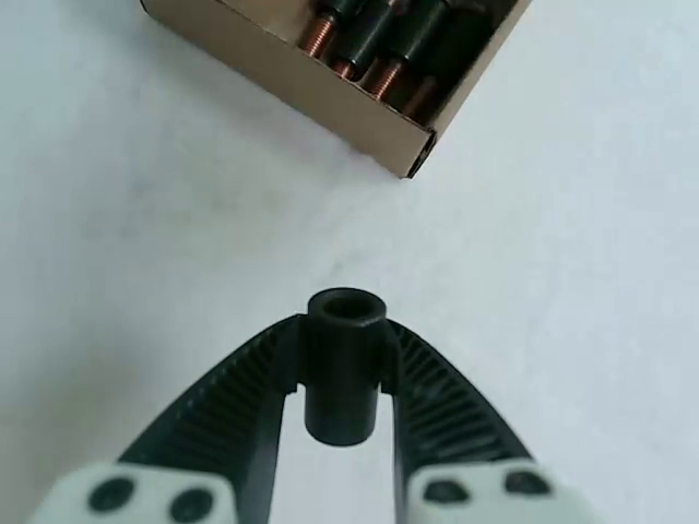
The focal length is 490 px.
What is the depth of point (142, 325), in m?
0.214
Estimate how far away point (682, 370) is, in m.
0.233
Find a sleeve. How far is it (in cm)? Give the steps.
Pixel: (346, 384)
Edges: (345, 446), (351, 288)
Apparent span = √((351 − 345)² + (446 − 288)²) = 158 px
Actual span ≈ 4.4 cm
Distance = focal length × actual span / apparent span = 490 × 4.4 / 158 = 13.6 cm
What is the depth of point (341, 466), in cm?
21.3
